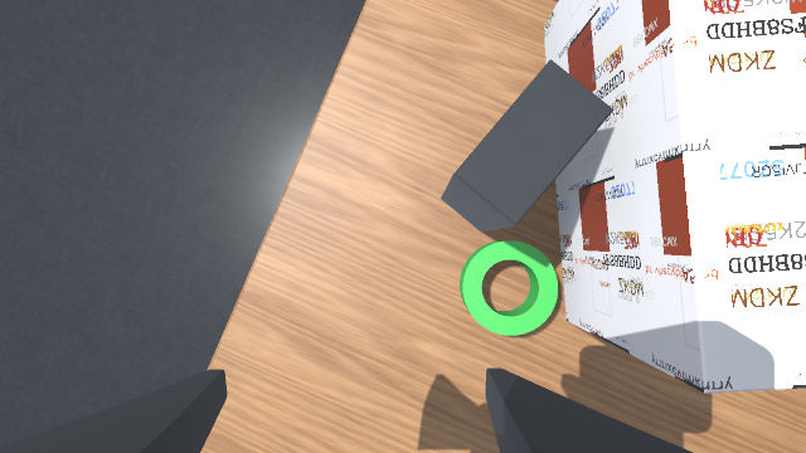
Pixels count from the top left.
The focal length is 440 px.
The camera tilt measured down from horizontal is 87°.
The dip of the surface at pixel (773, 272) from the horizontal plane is 0°.
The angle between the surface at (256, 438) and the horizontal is 0°.
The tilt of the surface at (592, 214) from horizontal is 90°.
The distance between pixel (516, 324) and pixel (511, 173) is 10.9 centimetres.
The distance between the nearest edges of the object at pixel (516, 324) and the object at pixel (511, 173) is 0.8 centimetres.
